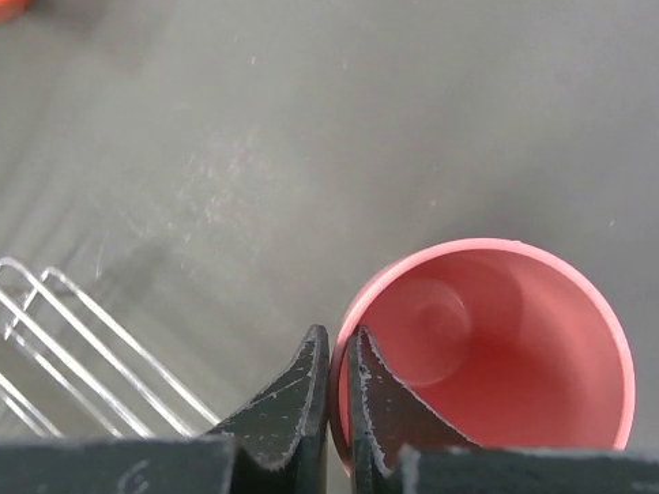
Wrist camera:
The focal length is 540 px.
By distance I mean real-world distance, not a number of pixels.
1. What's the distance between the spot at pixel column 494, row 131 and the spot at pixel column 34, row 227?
I'd say 246 millimeters.
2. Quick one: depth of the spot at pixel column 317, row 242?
About 254 millimeters.
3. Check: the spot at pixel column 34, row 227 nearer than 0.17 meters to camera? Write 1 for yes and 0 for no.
0
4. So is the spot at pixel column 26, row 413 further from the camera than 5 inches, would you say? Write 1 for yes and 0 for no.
1
